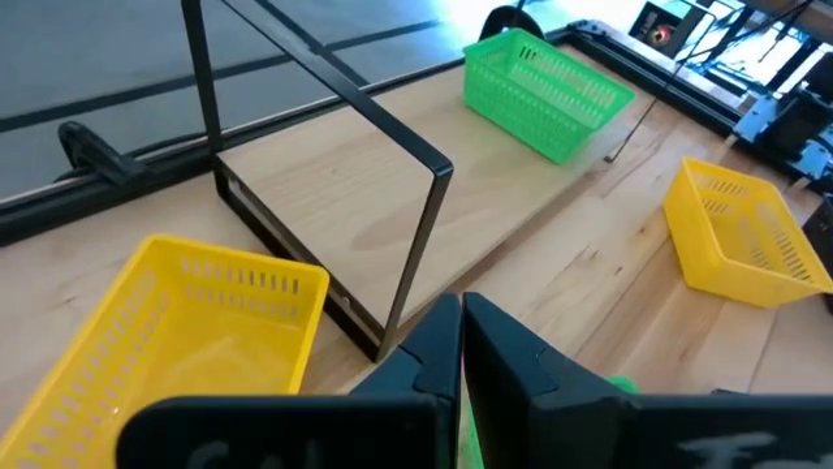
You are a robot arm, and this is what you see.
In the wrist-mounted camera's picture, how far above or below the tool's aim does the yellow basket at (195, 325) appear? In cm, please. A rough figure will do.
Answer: down: 9 centimeters
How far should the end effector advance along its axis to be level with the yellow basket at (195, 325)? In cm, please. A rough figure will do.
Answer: approx. 15 centimeters
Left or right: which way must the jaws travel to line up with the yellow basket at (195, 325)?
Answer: left
